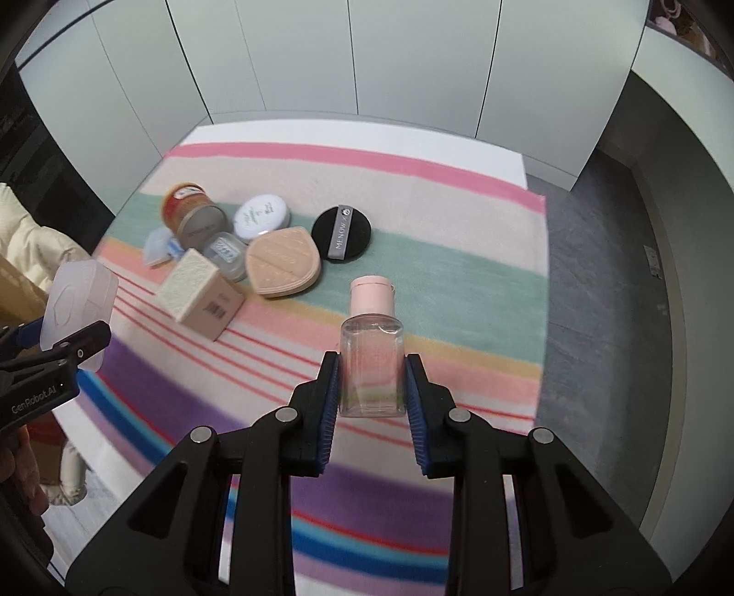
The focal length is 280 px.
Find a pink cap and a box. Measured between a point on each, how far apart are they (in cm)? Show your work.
Pink cap: at (373, 292), depth ≈ 12.3 cm
Box: at (202, 300), depth ≈ 18.2 cm
Offset in the image plane ≈ 12.4 cm
Depth offset = 18.2 − 12.3 = 5.9 cm
Straight-line distance = √(offset in the image plane² + depth offset²) = √(12.4² + 5.9²) = 13.7 cm
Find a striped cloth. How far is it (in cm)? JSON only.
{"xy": [459, 240], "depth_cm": 24.6}
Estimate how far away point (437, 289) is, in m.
0.227
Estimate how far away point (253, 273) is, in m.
0.223
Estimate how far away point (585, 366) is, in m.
0.604
